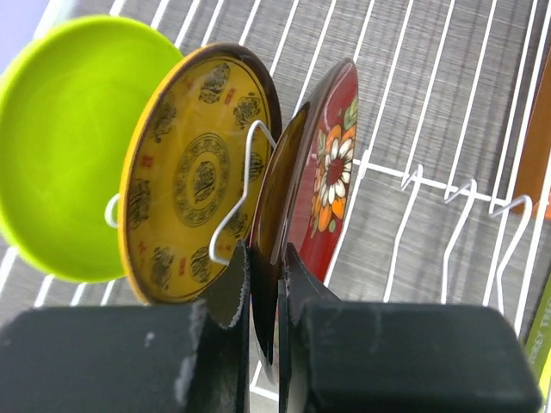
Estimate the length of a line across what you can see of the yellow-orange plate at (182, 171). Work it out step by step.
Physical span ≈ 13.3 cm
Opposite edges: (138, 298), (242, 47)
Span in pixels = √((242 − 138)² + (298 − 47)²) = 272 px
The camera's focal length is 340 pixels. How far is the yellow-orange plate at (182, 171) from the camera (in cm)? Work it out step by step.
Distance = focal length × physical span ÷ span in pixels = 340 × 13.3 ÷ 272 = 16.6 cm
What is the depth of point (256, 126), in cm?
21.5
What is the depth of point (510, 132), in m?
0.257
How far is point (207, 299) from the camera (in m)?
0.083
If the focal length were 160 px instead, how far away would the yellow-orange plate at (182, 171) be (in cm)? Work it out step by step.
Distance = focal length × physical span ÷ span in pixels = 160 × 13.3 ÷ 272 = 7.8 cm
